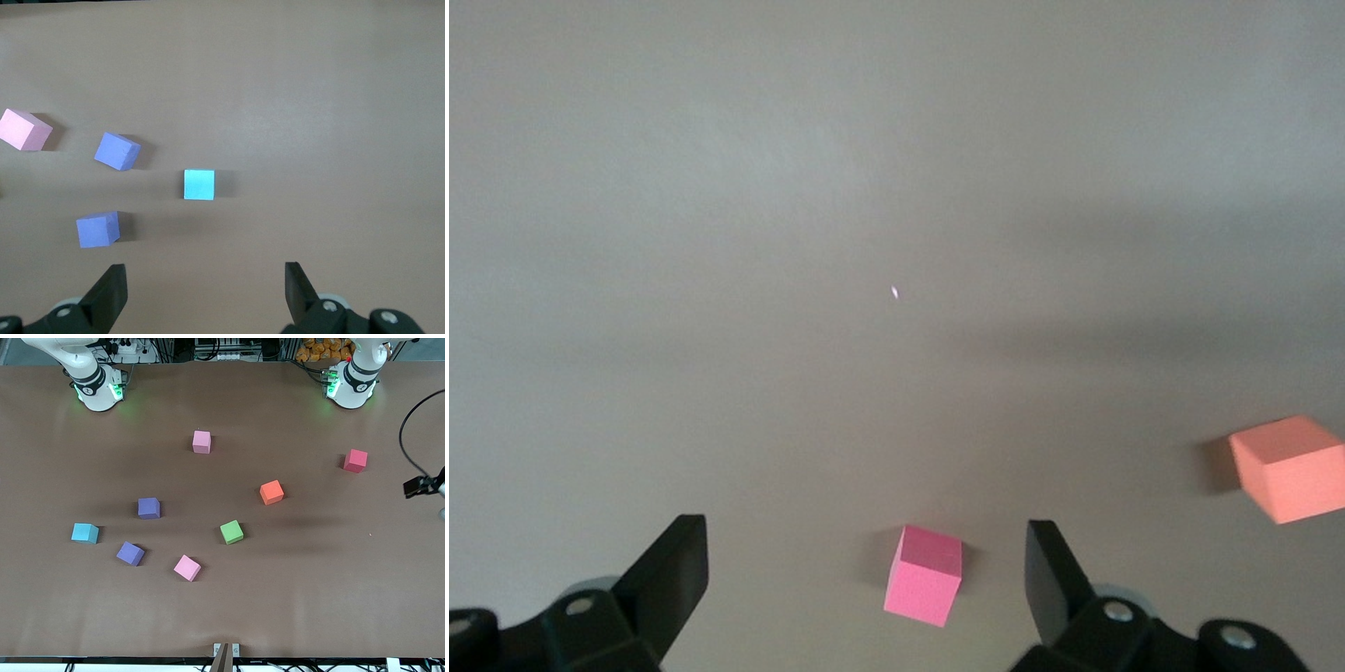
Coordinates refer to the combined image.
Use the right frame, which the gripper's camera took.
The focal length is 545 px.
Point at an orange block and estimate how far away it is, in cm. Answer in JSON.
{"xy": [1291, 467], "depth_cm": 43.7}
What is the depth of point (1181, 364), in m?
0.482
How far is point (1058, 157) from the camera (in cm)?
44.2
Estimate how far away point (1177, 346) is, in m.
0.478
